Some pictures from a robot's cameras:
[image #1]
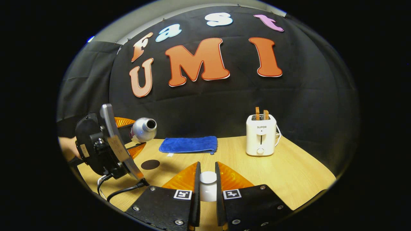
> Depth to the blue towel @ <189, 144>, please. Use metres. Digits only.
0.525
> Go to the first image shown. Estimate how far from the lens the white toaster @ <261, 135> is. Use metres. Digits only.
0.317
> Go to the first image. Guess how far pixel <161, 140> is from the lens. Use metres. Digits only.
0.674
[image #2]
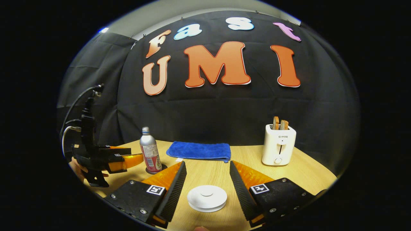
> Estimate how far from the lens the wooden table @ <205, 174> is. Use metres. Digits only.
0.304
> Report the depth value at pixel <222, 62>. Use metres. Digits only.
0.464
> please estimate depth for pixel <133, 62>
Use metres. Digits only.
0.672
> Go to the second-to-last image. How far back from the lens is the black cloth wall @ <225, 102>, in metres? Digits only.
0.532
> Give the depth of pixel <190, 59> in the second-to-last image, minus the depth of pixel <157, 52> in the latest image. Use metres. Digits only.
-0.089
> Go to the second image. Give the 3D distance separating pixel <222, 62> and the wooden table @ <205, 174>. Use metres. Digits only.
0.581
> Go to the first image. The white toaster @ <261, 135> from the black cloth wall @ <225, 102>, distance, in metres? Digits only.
0.284
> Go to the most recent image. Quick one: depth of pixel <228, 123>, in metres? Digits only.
0.535
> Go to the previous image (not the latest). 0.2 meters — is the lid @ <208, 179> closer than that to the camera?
Yes
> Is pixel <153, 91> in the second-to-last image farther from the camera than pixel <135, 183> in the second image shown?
Yes
